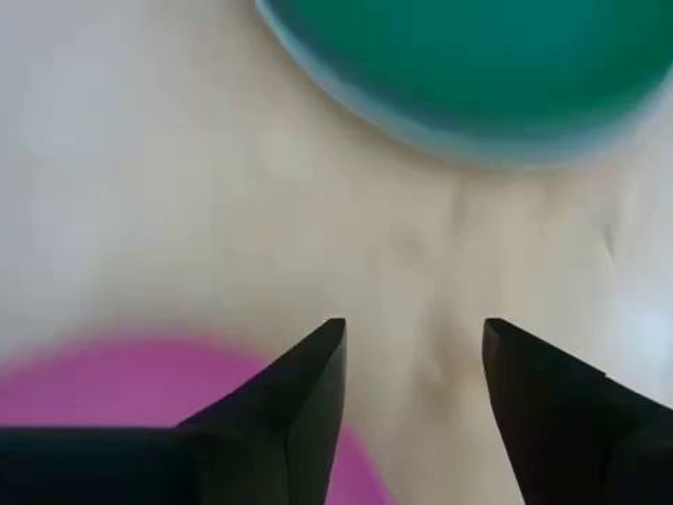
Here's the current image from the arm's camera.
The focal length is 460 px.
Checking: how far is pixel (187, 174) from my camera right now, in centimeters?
It's roughly 20.6 centimeters from the lens.

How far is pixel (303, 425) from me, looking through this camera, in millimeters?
Roughly 65 millimeters from the viewpoint.

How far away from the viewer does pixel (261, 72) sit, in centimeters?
It's about 21.7 centimeters away.

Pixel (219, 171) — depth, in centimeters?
It's about 20.8 centimeters away.

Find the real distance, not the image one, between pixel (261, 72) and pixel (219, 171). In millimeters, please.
Roughly 53 millimeters in a straight line.

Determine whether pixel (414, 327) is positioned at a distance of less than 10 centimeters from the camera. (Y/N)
N

